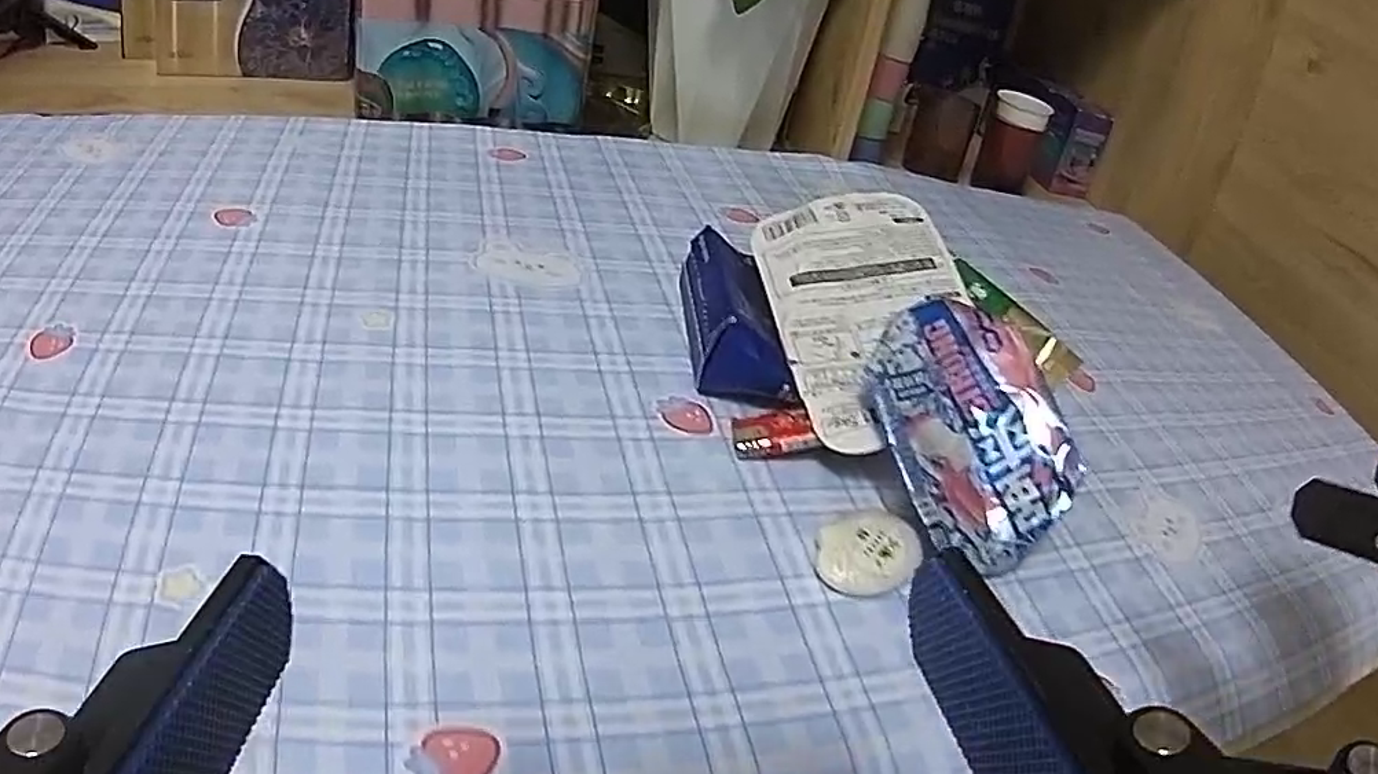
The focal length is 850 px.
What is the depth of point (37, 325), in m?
0.38
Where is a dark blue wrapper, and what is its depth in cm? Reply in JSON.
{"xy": [732, 326], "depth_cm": 40.3}
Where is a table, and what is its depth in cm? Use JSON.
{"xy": [79, 374], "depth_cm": 35.3}
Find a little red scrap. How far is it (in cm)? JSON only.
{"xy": [773, 436], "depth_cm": 38.1}
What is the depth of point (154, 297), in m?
0.41
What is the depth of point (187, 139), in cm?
59.2
